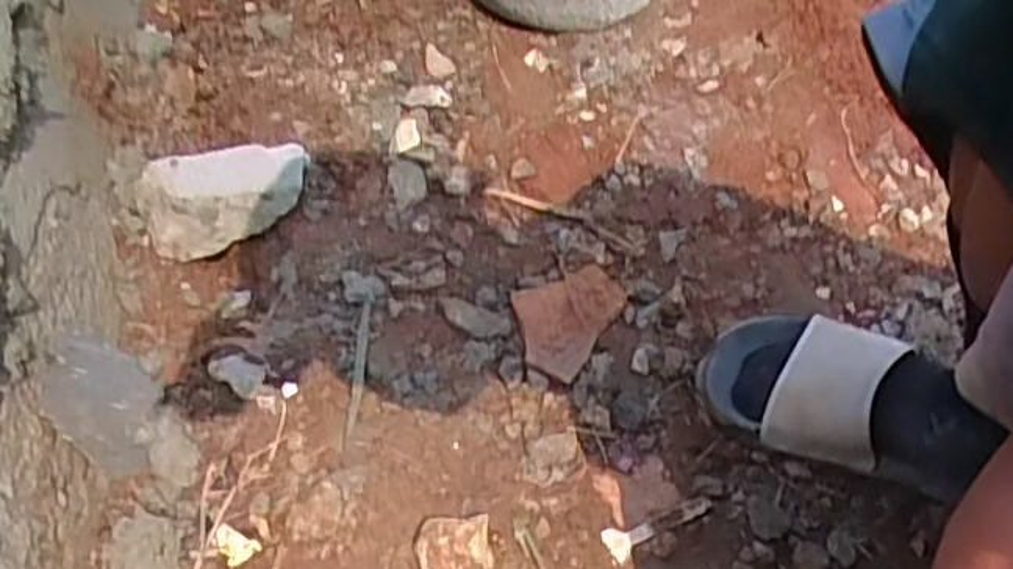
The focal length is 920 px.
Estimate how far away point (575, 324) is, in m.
0.69
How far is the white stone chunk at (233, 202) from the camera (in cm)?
74.4
